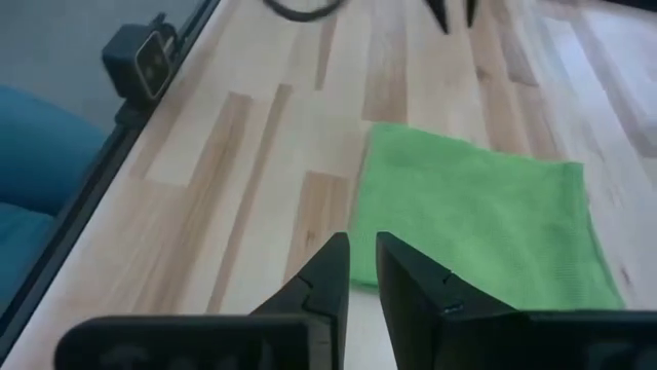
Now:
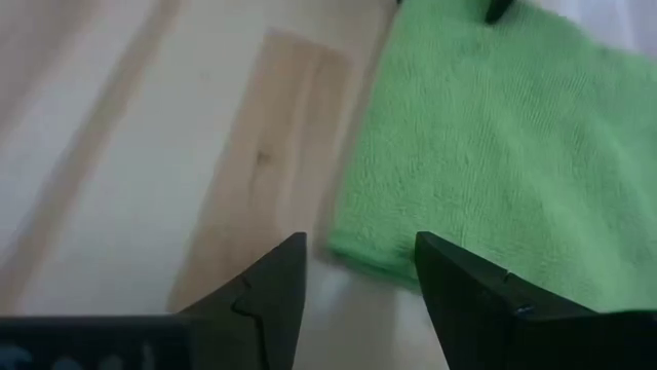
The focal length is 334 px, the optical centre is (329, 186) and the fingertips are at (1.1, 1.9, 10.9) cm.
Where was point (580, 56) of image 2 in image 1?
[468, 158]
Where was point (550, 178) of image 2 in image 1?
[459, 231]
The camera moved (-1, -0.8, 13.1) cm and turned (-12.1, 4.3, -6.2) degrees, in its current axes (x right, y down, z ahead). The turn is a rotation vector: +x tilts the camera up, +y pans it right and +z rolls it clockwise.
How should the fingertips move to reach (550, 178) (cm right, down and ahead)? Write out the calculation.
Match in image 1: (459, 231)
Lens distortion: small
Corrected for the turn = (459, 231) rotated by (12.1, -4.3, 6.2) degrees = (428, 172)
Shift in x = 428 − 550 = -122 px
Pixels from centre = 428 − 329 = 99 px
Depth = (focal length × move right − pixels from centre × move ahead) ÷ shift = (334 × (-1) − 99 × 13.1) ÷ (-122) = (-334 − 1296.9) ÷ (-122) = -1630.9 ÷ (-122) = 13.4 cm
Right of the camera = (x − centre x) × depth ÷ focal length = (550 − 329) × 13.4 ÷ 334 = 8.9 cm
Down from the camera = (y − centre y) × depth ÷ focal length = (178 − 186) × 13.4 ÷ 334 = -0.3 cm
Offset = (right, down, depth) − fingertips = (8.9, -0.3, 13.4) − (1.1, 1.9, 10.9) = (7.8, -2.2, 2.5) cm
Between the fingers? no
